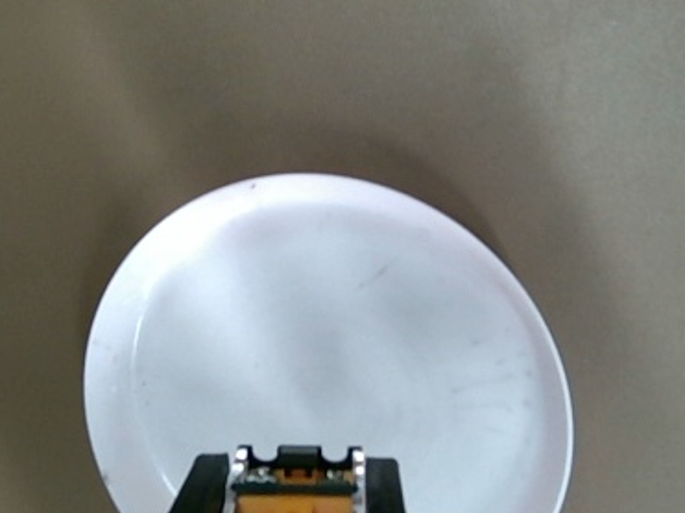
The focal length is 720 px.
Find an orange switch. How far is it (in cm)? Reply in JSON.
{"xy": [292, 501], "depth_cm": 13.5}
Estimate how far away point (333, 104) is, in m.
0.26
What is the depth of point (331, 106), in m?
0.26
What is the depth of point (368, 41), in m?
0.25
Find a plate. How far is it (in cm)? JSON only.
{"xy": [327, 331], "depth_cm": 27.3}
